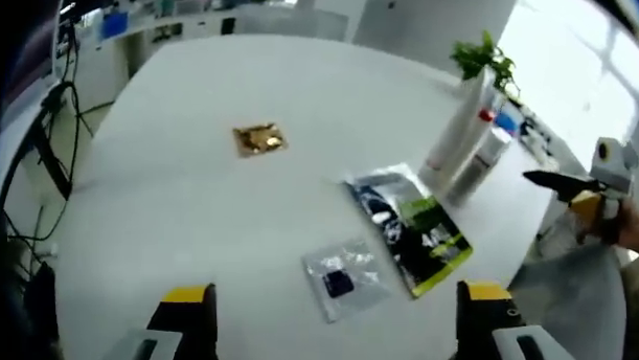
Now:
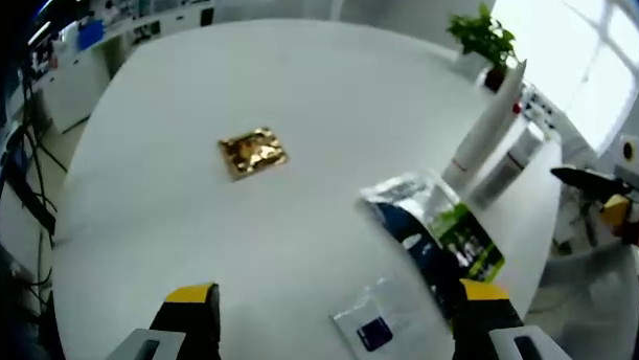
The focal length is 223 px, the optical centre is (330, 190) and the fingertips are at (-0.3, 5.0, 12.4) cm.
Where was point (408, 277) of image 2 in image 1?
[374, 244]
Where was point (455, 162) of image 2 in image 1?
[428, 162]
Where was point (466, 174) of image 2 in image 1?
[439, 173]
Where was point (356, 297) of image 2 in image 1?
[325, 251]
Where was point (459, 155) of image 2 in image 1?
[431, 155]
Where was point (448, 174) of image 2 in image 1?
[422, 172]
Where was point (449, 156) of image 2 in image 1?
[423, 156]
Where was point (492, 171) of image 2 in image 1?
[461, 170]
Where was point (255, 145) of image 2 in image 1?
[262, 134]
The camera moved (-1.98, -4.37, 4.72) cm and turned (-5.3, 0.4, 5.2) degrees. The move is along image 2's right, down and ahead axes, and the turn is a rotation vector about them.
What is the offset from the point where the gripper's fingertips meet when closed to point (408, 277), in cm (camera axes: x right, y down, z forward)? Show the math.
Match in image 1: (374, 244)
Lens distortion: too large to triangulate
Depth ≈ 16.8 cm
Right of the camera ≈ 6.5 cm
Down from the camera ≈ 7.3 cm
Offset = (right, down, depth) - fingertips = (6.5, 7.3, 16.8) - (-0.3, 5.0, 12.4) = (6.8, 2.3, 4.4) cm
If I closed now, would that point be between the fingertips? no
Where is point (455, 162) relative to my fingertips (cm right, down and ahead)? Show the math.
Match in image 1: (428, 162)
Lens distortion: too large to triangulate
Depth ≈ 22.9 cm
Right of the camera ≈ 14.6 cm
Down from the camera ≈ -3.3 cm
Offset = (right, down, depth) - fingertips = (14.6, -3.3, 22.9) - (-0.3, 5.0, 12.4) = (14.9, -8.3, 10.5) cm
If I closed now, would that point be between the fingertips? no
